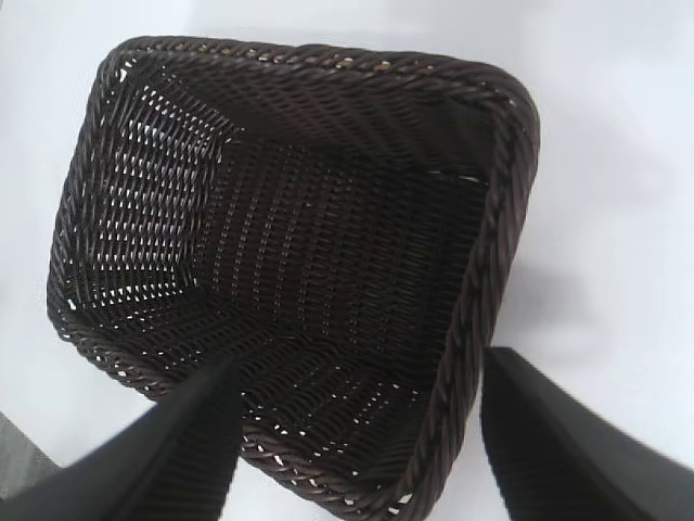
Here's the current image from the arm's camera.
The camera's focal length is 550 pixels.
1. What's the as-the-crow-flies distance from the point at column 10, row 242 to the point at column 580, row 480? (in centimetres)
59.0 cm
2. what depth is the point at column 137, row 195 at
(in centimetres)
39.7 cm
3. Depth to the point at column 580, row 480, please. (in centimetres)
7.4 cm
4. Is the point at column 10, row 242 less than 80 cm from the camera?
yes
